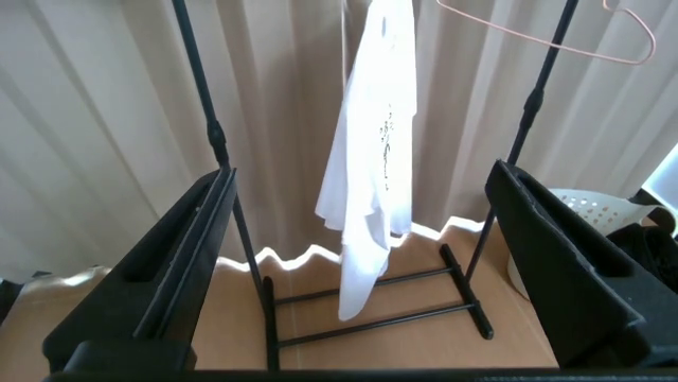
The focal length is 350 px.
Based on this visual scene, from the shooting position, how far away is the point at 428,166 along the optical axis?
4.284ft

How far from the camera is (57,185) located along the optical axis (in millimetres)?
1051

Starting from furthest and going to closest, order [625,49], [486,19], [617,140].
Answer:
[617,140] → [625,49] → [486,19]

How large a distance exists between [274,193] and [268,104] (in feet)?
1.07

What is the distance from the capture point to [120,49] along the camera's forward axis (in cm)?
78.6

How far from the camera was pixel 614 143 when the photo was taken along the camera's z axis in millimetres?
1381

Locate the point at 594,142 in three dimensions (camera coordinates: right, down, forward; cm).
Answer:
(101.1, -18.6, 135.1)

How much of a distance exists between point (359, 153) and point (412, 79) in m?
0.41

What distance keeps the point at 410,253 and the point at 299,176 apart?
648 millimetres

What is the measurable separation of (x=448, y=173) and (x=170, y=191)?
0.96m

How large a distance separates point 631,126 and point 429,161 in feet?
2.64

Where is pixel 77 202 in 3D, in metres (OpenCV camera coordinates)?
(-0.838, 0.039, 1.115)

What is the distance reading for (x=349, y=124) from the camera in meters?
0.53

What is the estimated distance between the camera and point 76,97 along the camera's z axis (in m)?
0.86

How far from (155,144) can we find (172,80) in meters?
0.22

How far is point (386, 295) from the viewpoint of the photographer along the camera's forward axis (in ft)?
4.47

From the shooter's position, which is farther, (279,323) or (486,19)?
(279,323)

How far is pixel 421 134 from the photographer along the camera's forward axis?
1.19 metres

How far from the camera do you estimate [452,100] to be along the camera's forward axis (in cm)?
109.3

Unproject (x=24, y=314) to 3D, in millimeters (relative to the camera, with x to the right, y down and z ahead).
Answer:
(-1241, 496, 1369)

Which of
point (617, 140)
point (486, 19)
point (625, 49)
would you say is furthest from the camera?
point (617, 140)

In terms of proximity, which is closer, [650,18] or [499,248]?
[650,18]

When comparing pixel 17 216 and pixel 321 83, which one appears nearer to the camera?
pixel 321 83
